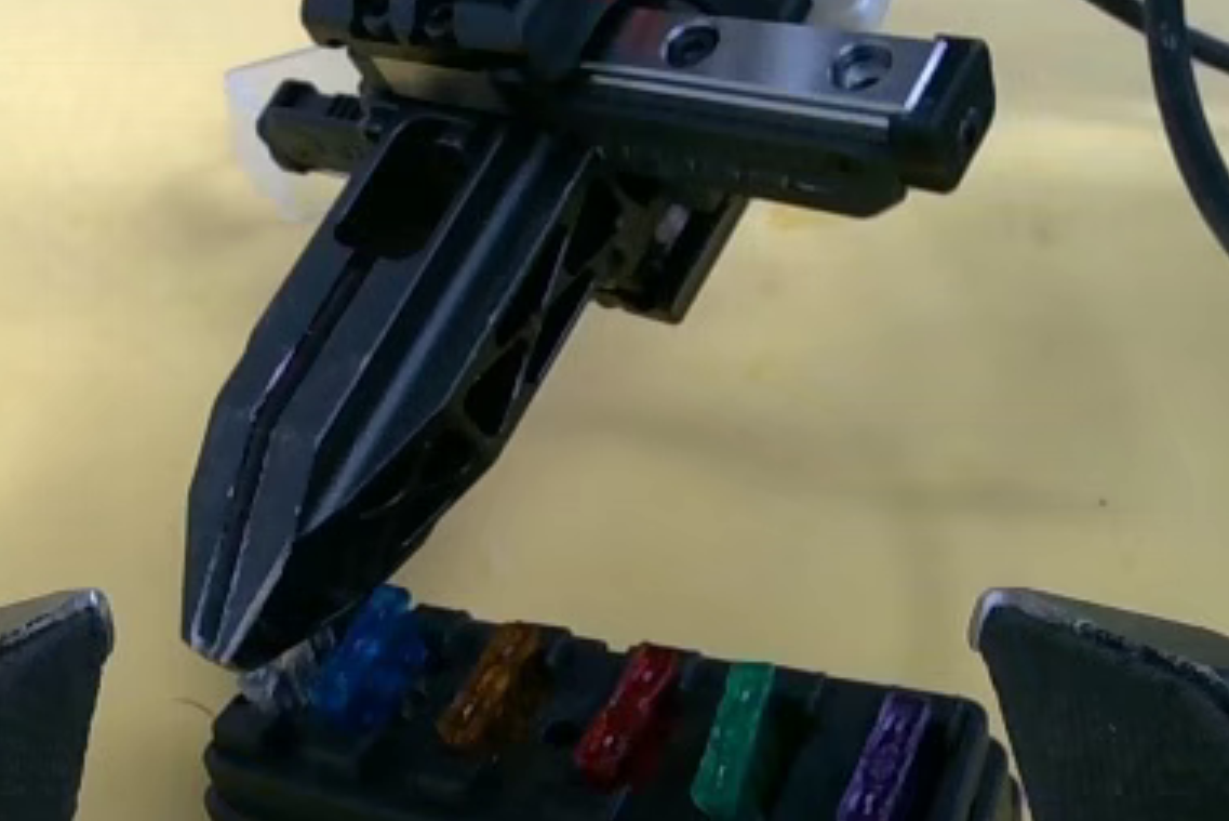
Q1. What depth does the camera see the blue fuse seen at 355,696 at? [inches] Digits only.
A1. 6.0

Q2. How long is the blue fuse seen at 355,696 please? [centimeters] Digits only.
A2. 1.7

